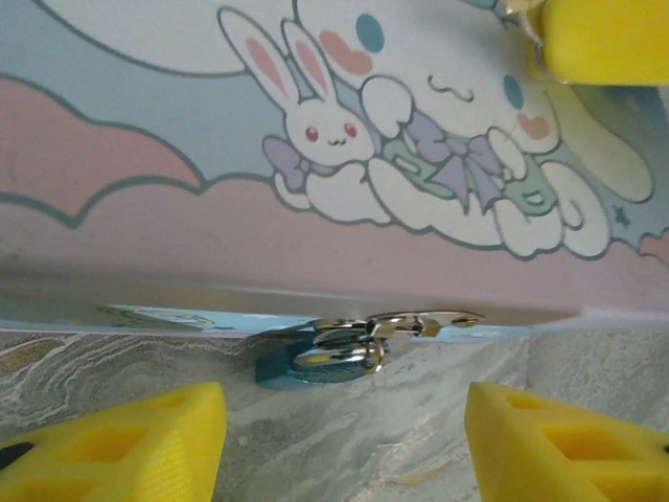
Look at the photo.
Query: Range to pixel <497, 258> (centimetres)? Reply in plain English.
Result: About 6.7 centimeters from the camera.
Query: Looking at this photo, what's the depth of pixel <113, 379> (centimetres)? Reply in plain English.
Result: I'd estimate 10.1 centimeters.
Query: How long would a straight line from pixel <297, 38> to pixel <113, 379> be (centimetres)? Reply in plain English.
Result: About 9.0 centimeters, straight-line.
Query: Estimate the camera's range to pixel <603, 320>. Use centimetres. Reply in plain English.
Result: About 8.0 centimeters from the camera.
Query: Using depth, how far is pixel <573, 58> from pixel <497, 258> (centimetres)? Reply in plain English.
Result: roughly 4.3 centimeters
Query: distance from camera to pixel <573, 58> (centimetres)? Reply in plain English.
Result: The depth is 7.7 centimeters.
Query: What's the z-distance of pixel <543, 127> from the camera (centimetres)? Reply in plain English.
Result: 8.5 centimeters or so.
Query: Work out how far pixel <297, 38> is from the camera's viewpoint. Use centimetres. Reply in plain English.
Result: Pixel <297, 38> sits about 6.1 centimeters away.
